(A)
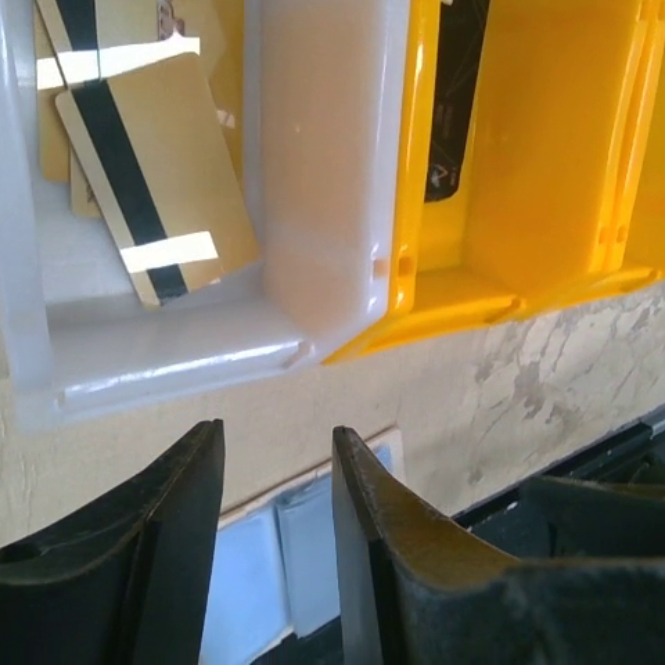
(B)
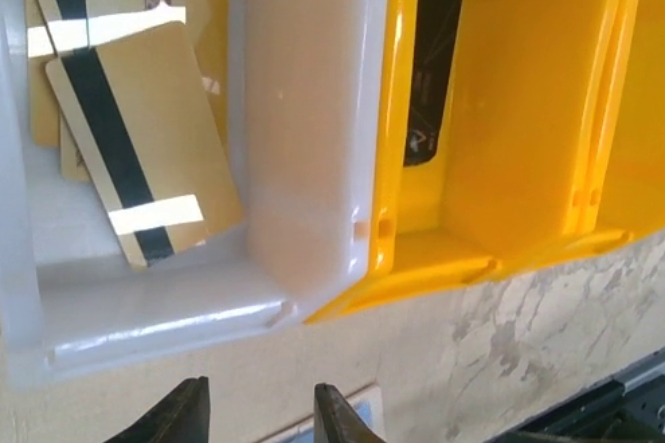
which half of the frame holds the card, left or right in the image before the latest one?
left
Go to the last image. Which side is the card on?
left
